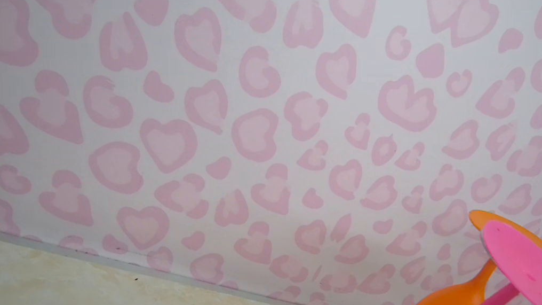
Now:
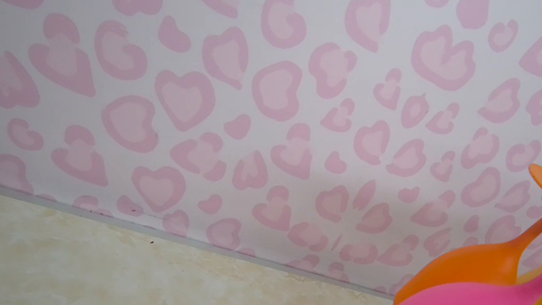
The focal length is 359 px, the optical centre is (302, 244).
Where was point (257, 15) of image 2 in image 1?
[235, 69]
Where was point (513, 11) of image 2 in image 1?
[466, 62]
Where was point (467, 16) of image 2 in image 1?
[426, 67]
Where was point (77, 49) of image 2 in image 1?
[66, 101]
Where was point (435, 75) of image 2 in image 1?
[400, 118]
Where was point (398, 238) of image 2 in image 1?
[376, 267]
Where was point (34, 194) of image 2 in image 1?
[21, 236]
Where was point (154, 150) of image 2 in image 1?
[139, 191]
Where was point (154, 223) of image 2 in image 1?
[139, 260]
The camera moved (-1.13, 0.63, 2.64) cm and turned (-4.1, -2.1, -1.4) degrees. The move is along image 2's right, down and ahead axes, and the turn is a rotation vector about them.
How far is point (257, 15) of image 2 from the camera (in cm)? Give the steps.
Match in image 1: (235, 69)
Lens distortion: small, but non-square pixels can throw off triangulation
Depth ≈ 42.5 cm
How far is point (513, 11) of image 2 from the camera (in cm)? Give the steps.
Match in image 1: (466, 62)
Lens distortion: small, but non-square pixels can throw off triangulation
Depth ≈ 47.1 cm
